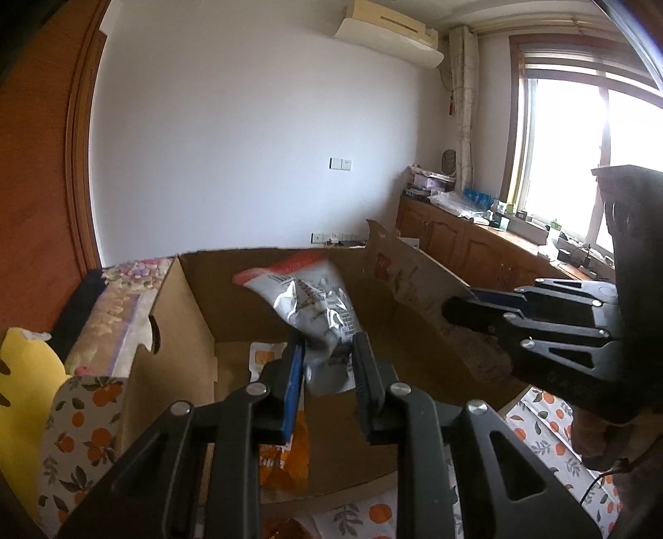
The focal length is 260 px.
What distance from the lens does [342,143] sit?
5.618 ft

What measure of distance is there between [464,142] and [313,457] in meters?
2.116

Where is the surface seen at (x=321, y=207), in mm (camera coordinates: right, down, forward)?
(-71, -517, 1896)

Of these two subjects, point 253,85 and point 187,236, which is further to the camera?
point 187,236

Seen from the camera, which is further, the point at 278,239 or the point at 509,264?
the point at 278,239

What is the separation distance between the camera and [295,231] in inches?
75.39

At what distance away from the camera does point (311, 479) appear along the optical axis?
0.161m

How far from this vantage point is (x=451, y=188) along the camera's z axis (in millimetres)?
1836

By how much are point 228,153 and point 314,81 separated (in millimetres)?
795

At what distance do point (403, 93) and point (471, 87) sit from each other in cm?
58.0

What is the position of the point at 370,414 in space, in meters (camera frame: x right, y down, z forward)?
(0.012, 0.043, 0.069)

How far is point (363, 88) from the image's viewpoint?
1.536 metres

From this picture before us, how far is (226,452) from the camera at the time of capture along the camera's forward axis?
0.156ft

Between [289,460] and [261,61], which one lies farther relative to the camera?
[261,61]

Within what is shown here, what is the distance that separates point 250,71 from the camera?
1.242 metres

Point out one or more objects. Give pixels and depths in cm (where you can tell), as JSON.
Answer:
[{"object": "box floor", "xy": [352, 445], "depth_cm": 19.7}, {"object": "orange-print cloth", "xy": [539, 431]}, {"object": "open cardboard box", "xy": [187, 307], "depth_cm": 22.4}]

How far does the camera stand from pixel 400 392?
0.239 feet

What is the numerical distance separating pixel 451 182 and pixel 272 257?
1999 mm
